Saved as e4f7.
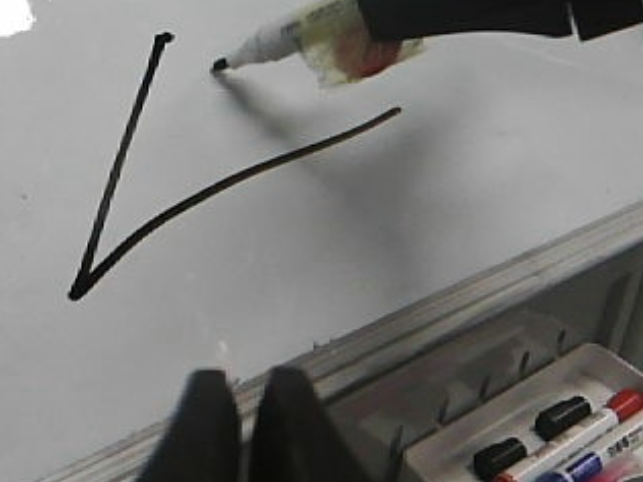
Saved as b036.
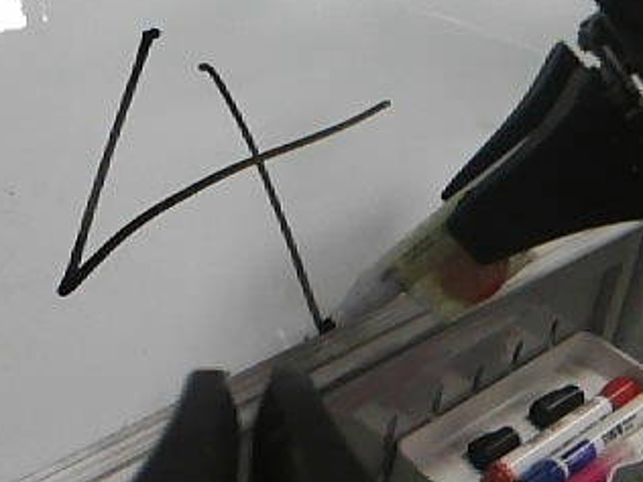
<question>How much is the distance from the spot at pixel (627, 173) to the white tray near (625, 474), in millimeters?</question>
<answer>319 mm.</answer>
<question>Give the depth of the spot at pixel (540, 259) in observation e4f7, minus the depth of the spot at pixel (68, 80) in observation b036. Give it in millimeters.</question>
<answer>120 mm.</answer>
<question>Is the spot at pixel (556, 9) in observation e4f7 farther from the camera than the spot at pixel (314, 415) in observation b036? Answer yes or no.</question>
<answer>Yes.</answer>
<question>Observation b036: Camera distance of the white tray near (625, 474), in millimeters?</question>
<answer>608 mm.</answer>
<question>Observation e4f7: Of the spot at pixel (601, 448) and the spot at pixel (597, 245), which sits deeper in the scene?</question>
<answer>The spot at pixel (601, 448).</answer>
